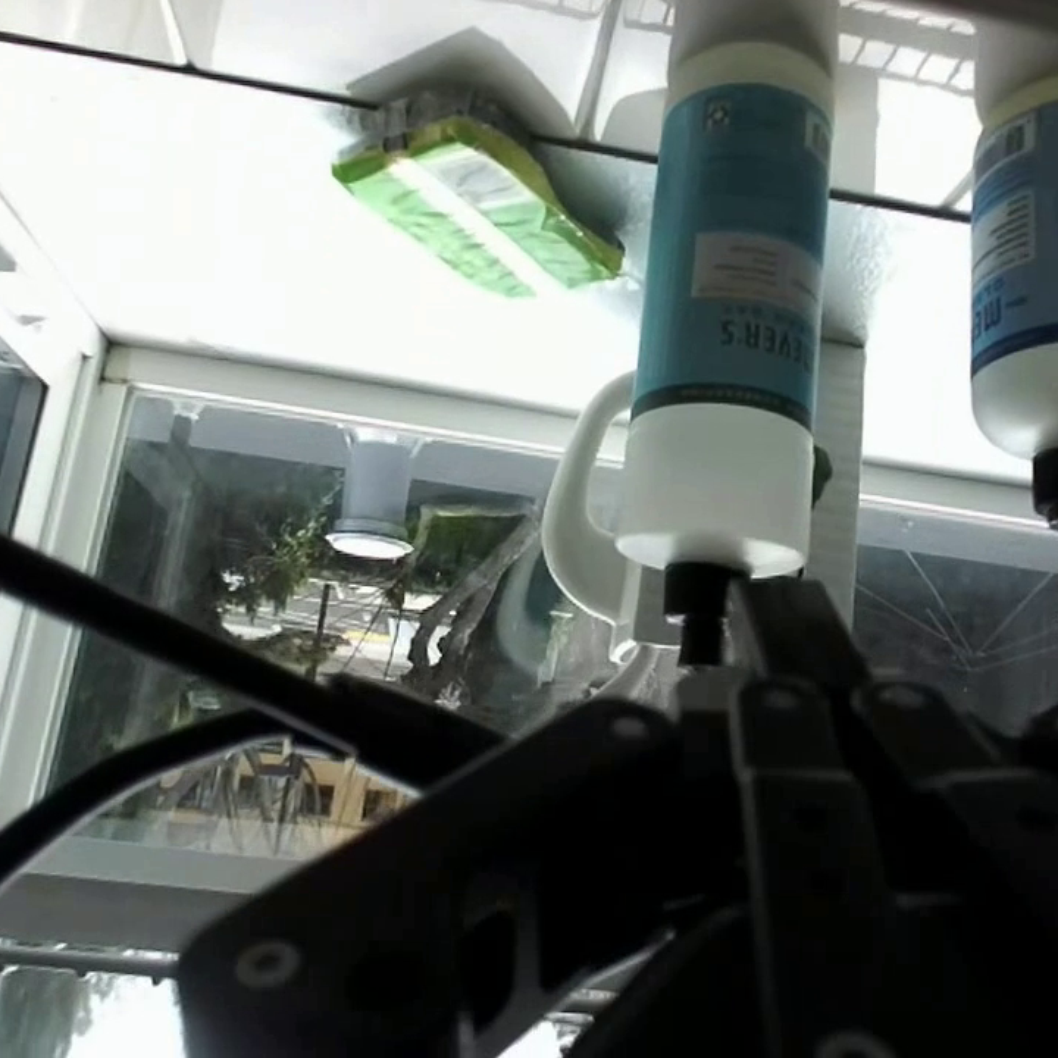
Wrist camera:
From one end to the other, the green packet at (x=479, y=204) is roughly 122 millimeters.
